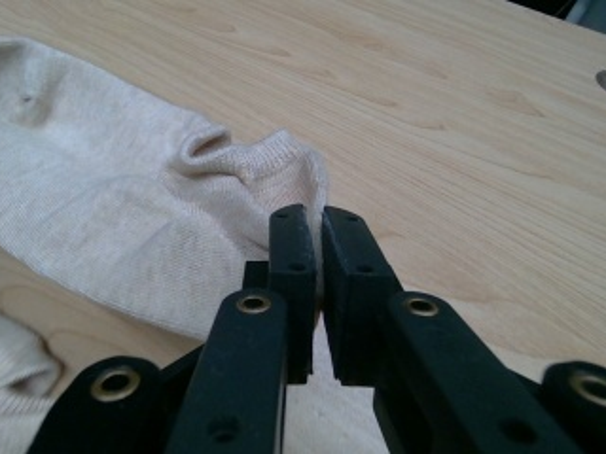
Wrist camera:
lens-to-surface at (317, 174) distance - 4.4 inches
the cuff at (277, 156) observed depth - 4.4 inches
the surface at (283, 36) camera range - 12.1 inches
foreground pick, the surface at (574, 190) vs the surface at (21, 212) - the surface at (21, 212)
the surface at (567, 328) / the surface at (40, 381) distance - 8.0 inches
